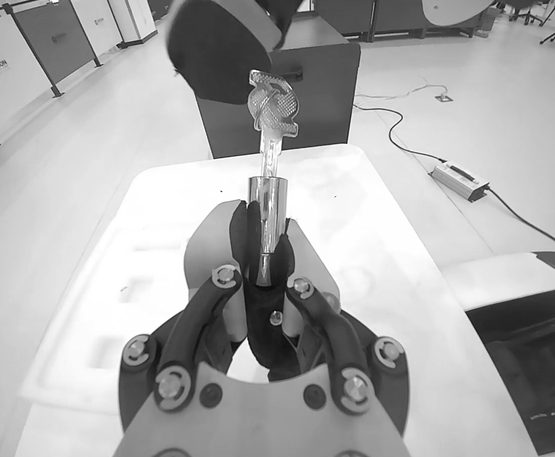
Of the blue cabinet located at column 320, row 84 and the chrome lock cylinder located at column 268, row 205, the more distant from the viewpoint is the blue cabinet.
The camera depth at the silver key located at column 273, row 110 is 121 mm.
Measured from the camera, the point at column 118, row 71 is 3633 mm away.
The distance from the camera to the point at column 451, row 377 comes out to 287 mm.
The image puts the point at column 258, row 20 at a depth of 122 mm.
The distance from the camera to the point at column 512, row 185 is 1377 mm.
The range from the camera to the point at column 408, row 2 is 3212 mm.
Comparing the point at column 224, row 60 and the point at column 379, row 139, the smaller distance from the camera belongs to the point at column 224, row 60.
